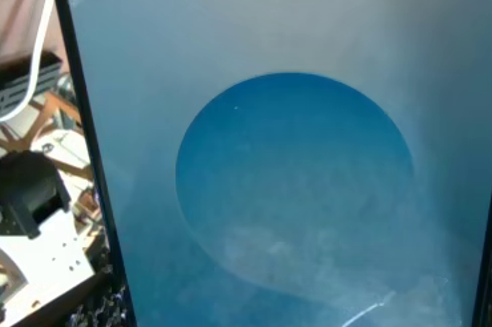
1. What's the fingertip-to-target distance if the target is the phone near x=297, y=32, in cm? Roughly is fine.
Straight-line range from the fingertips to the phone near x=297, y=32: 6 centimetres.
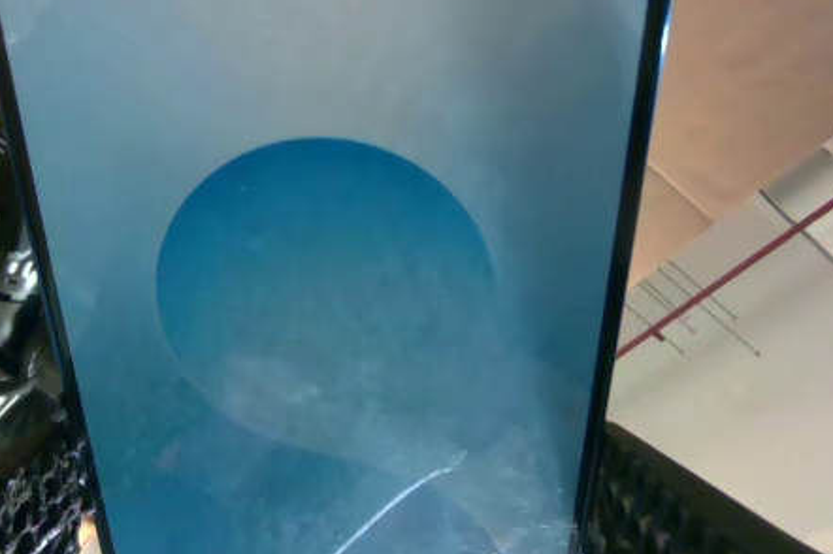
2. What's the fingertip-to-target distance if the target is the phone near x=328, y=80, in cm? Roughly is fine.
Straight-line range from the fingertips to the phone near x=328, y=80: 6 centimetres.
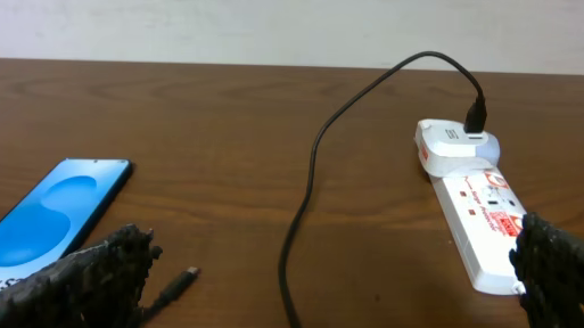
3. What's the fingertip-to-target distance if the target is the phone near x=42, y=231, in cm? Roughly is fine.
Straight-line range from the fingertips to the phone near x=42, y=231: 31 centimetres.
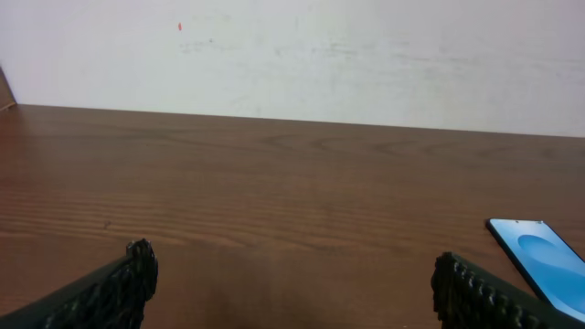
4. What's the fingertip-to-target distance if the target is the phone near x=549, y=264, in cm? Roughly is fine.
Straight-line range from the fingertips to the phone near x=549, y=264: 36 centimetres.
